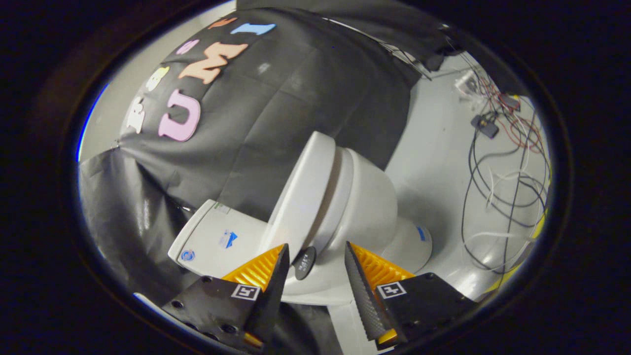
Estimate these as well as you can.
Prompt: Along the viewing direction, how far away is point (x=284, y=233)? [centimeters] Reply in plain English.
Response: The estimated depth of point (x=284, y=233) from the camera is 16.5 cm.

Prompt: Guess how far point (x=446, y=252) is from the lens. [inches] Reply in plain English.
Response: In this image, the depth of point (x=446, y=252) is roughly 11.5 in.

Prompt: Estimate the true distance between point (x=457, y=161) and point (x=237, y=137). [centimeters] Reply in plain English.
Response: The actual distance between point (x=457, y=161) and point (x=237, y=137) is close to 87.7 cm.

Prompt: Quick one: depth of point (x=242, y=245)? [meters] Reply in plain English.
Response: Point (x=242, y=245) lies at roughly 0.426 m from the camera.

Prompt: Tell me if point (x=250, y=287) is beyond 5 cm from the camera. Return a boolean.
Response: true

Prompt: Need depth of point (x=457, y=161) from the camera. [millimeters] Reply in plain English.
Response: In this image, the depth of point (x=457, y=161) is roughly 387 mm.

